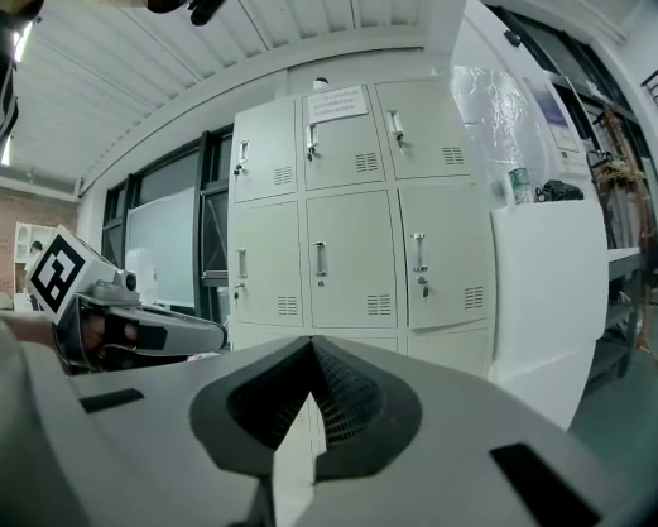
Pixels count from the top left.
Operator: Distance of the surface at (480, 271) from the lens (centimetres)? Number only.
Robot: 50.4
Operator: Distance of the surface at (465, 214) from the lens (centimetres)? Number only.
Robot: 50.7
Operator: Distance of the surface at (196, 312) from the lens (centimetres)? Number only.
Robot: 150.9
Operator: Distance of the surface at (291, 76) from the lens (centimetres)? Number only.
Robot: 113.4
Operator: Distance of the surface at (176, 271) from the lens (centimetres)? Number only.
Robot: 164.3
